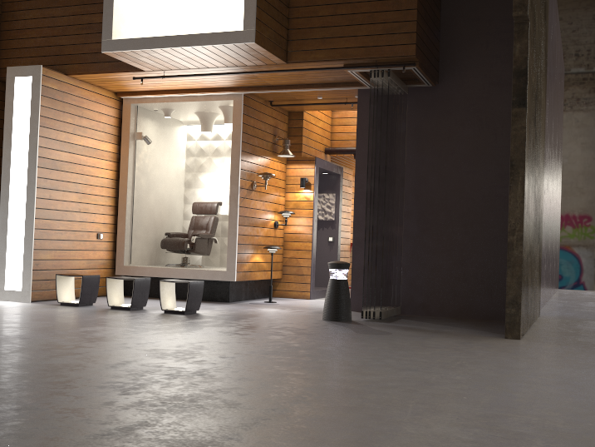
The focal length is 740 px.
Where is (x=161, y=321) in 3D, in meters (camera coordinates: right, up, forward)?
(-1.44, -1.04, 7.86)

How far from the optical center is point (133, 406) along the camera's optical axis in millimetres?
3770

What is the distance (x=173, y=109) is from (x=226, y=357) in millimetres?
6850

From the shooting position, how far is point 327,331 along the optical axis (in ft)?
24.4

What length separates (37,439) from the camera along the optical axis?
3.10 metres

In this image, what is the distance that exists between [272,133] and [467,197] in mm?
3527

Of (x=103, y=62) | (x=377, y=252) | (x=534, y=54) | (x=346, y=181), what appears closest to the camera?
(x=534, y=54)

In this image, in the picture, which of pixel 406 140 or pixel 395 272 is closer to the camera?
pixel 395 272

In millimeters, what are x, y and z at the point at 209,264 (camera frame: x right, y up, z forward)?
(-1481, -690, 12535)

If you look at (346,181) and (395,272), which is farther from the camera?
(346,181)

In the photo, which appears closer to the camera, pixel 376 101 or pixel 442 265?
pixel 376 101

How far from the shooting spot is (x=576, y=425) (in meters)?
3.62

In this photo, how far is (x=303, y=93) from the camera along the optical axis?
10672 millimetres

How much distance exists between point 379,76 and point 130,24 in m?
3.12

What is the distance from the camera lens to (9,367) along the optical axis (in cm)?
480

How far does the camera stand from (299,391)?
14.1 ft

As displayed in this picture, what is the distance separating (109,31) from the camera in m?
8.82

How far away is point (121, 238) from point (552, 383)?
7.79 meters

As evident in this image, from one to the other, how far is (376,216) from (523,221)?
6.67ft

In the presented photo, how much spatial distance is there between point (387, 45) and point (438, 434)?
601 centimetres

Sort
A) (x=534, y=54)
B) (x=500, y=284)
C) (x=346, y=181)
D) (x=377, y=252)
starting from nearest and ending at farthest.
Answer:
(x=534, y=54) < (x=377, y=252) < (x=500, y=284) < (x=346, y=181)

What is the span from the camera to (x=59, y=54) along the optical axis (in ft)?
33.6

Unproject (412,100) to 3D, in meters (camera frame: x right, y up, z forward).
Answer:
(1.54, 1.65, 9.81)
